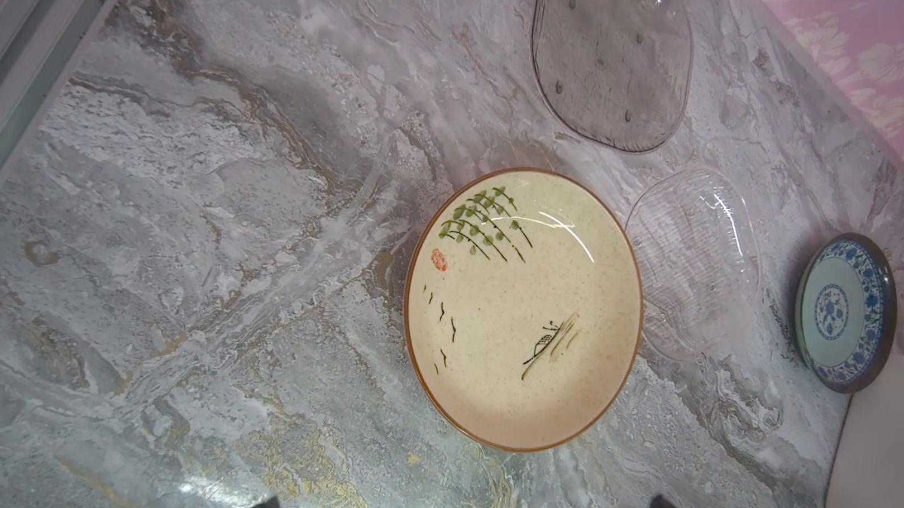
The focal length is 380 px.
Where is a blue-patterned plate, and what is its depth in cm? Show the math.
Pixel: (847, 299)
Edges: (845, 234), (845, 392)
Size in the image = 392 − 234 = 158 px
Actual size ≈ 15.1 cm
Depth = focal length × actual size / size in the image = 380 × 15.1 / 158 = 36.3 cm
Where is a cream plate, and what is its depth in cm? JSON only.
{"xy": [524, 282], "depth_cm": 28.0}
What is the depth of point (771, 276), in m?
0.368
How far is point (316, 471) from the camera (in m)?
0.243
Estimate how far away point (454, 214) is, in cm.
24.3
